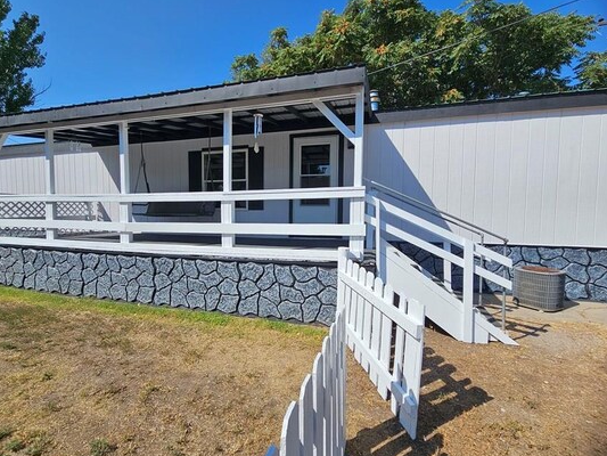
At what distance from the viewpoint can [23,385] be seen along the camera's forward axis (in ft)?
9.58

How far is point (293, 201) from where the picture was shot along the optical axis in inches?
287

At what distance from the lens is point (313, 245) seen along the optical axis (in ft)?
19.0

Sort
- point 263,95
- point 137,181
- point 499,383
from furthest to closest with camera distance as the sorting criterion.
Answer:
point 137,181 → point 263,95 → point 499,383

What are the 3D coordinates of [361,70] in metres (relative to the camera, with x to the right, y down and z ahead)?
(0.65, -1.78, 4.15)

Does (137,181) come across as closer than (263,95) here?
No

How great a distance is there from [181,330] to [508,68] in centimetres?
1440

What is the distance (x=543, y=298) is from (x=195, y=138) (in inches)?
280

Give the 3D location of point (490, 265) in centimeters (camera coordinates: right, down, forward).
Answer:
(317, 63, 635)

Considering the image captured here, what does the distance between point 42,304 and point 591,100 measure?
8.89m

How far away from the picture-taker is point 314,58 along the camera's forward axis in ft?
45.4

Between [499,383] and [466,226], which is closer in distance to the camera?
[499,383]

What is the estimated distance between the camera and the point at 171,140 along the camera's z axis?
8256mm

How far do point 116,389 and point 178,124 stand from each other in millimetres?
5321

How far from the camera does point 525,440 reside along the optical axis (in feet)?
7.66

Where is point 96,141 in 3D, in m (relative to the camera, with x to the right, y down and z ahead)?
(-5.09, -2.11, 8.65)

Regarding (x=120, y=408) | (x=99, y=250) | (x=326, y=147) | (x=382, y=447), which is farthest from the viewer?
(x=326, y=147)

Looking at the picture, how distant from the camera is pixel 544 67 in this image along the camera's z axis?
13.4 m

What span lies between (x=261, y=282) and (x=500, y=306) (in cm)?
353

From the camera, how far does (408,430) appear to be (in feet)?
7.71

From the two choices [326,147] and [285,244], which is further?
[326,147]

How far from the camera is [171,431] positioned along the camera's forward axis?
237 cm

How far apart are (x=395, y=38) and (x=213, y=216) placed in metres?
10.4
